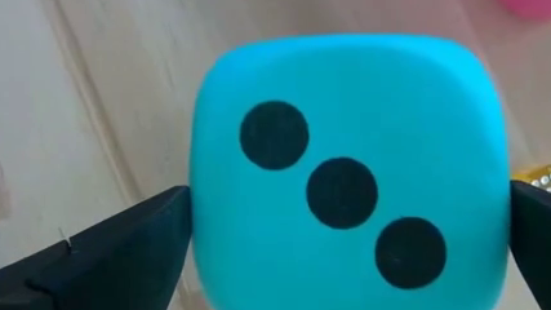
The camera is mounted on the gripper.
<question>Is it the case that pixel <401, 83> is closer to the camera than pixel <314, 18>? Return a boolean.</question>
<answer>true</answer>
<question>Which is nearest the camera out of pixel <159, 163> and the teal die at <349, 190>?</question>
<answer>teal die at <349, 190></answer>
<question>Estimate the camera's range to pixel <306, 29>. Use millimetres. Digits only.</question>
<answer>181</answer>
<question>Compute the depth of pixel <534, 79> in camera coordinates. Use millimetres. Digits only.</question>
<answer>165</answer>
<question>Guess how far pixel <209, 141> is from the lens. Use millimetres. Digits only.</question>
<answer>106</answer>
<question>Find the distance between the teal die at <349, 190> and pixel <159, 163>. Use millimetres. Digits only.</question>
<answer>116</answer>
<question>What's the depth of pixel <385, 25> in this frame? Use millimetres. Digits only.</question>
<answer>175</answer>
<question>So how far is pixel <306, 29> from pixel <385, 25>? Use millimetres. Digits only.</question>
<answer>34</answer>
